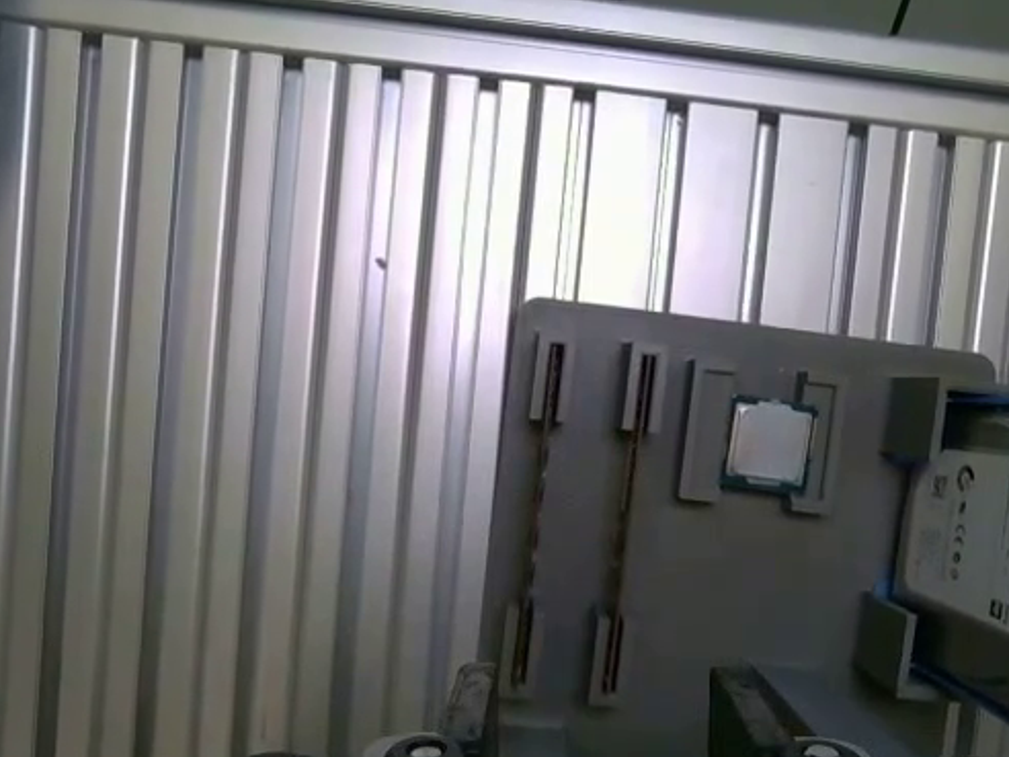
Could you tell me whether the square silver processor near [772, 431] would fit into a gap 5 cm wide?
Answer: yes
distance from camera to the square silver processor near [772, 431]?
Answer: 12.9 in
